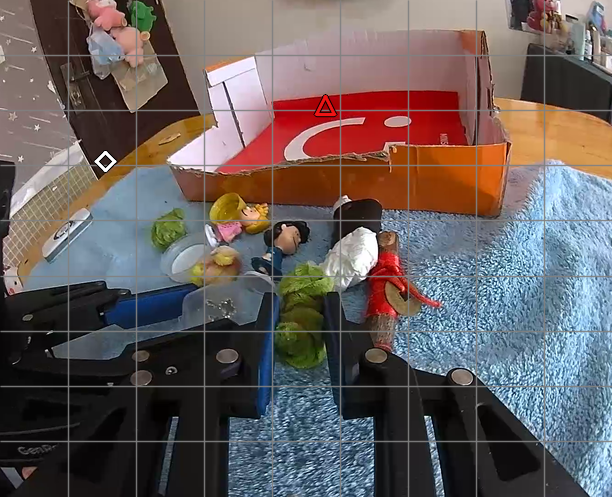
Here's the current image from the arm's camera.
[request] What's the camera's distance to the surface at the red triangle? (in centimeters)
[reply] 34.5
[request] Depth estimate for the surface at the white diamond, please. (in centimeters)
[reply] 104.7
